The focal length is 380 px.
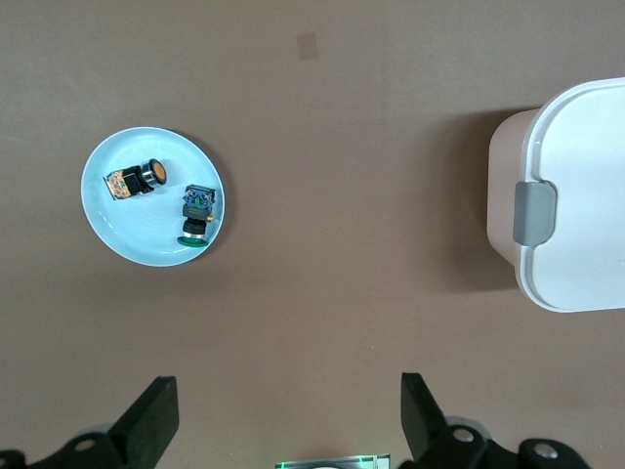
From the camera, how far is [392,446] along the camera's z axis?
0.632 metres

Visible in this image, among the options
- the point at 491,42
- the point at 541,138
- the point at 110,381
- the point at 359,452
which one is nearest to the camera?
the point at 541,138

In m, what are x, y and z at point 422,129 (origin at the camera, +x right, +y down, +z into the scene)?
(0.140, -0.143, 0.494)

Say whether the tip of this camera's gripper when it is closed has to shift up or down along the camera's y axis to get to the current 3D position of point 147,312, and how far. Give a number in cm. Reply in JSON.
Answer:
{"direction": "down", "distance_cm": 4.6}

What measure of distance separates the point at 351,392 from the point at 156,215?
15.68 inches

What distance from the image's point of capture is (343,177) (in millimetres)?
509

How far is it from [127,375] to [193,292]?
18.1 centimetres

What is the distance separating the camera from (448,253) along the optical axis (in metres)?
0.542

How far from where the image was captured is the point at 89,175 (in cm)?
48.8

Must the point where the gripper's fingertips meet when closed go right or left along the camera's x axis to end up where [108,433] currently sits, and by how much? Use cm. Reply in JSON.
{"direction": "left", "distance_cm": 5.3}

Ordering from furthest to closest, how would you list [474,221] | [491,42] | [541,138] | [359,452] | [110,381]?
[359,452] → [110,381] → [474,221] → [491,42] → [541,138]

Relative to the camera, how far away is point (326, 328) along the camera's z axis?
0.570 meters

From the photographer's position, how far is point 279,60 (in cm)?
46.7

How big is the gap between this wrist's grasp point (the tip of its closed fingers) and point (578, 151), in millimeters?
348

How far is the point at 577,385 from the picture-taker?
0.608 m

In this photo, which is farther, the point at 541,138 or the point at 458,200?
the point at 458,200

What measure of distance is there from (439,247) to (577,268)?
182 mm

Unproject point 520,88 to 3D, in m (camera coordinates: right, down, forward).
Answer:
(0.265, -0.194, 0.483)

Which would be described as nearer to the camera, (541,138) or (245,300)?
(541,138)

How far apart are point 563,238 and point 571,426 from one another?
447 millimetres

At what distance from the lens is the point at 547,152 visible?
35.1 centimetres

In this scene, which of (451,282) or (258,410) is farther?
(258,410)

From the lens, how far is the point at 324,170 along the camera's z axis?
0.506 metres

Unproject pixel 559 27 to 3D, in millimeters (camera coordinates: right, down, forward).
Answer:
(302, -261, 465)

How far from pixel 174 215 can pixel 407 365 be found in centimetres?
41.5

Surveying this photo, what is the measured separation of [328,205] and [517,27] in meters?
0.321

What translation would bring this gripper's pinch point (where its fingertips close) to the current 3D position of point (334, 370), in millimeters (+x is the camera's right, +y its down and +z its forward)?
(40, 144, 426)
